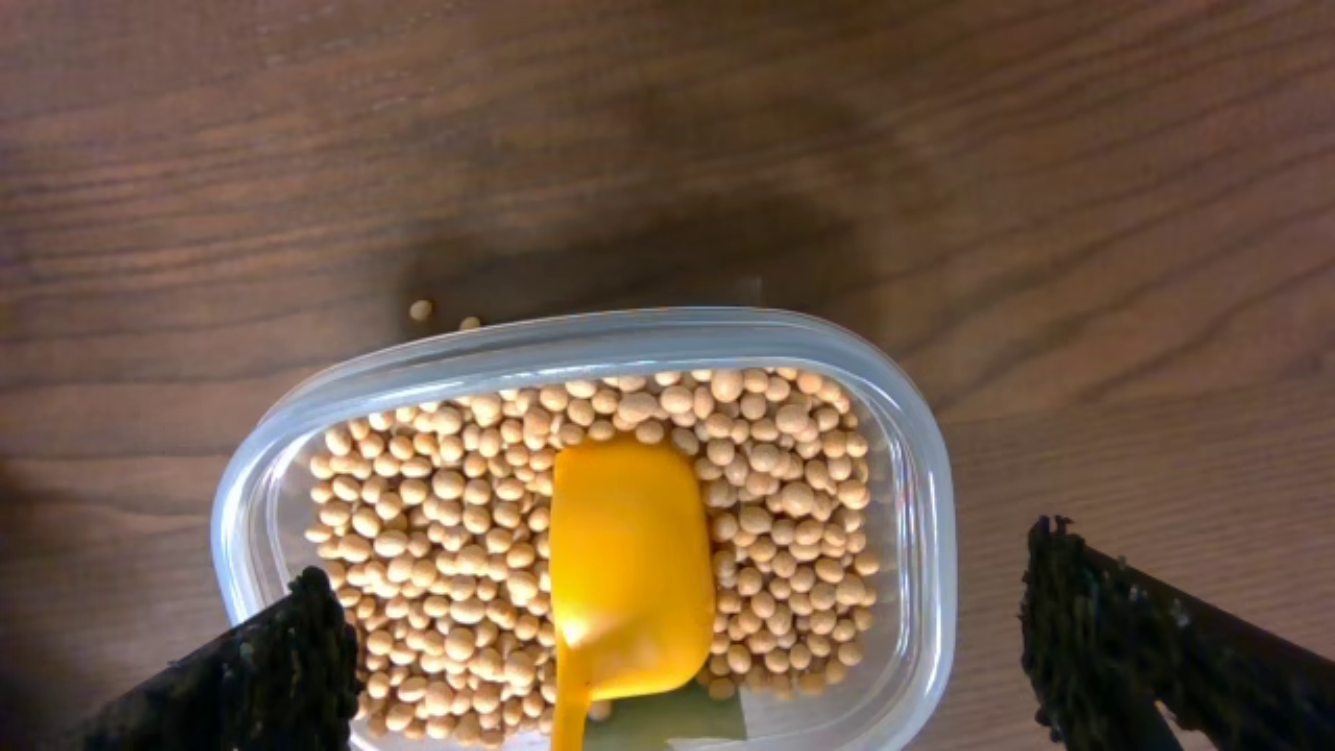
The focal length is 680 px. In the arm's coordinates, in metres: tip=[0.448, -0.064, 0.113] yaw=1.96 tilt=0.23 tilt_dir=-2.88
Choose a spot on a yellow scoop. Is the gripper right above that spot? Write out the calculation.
Yellow scoop: pixel (633, 576)
Going straight down, the gripper lands at: (654, 465)
Gap right in the picture ≈ -0.004 m
Gap up in the picture ≈ -0.024 m
Picture right, in the arm's axes = (cos(yaw), sin(yaw)) = (cos(1.96), sin(1.96)) = (-0.379, 0.925)
Picture up, in the arm's axes = (-sin(yaw), cos(yaw)) = (-0.925, -0.379)
Move = gap right * picture right + gap up * picture up = -0.004 * (-0.379, 0.925) + (-0.024) * (-0.925, -0.379) = (0.024, 0.005) m
Goal = tip + move = (0.448, -0.064) + (0.024, 0.005) = (0.472, -0.059) m
Length of the move = sqrt(0.024^2 + 0.005^2) = 0.025 m
Lined up (within 0.02 m)? 0.025 >= 0.02, so no
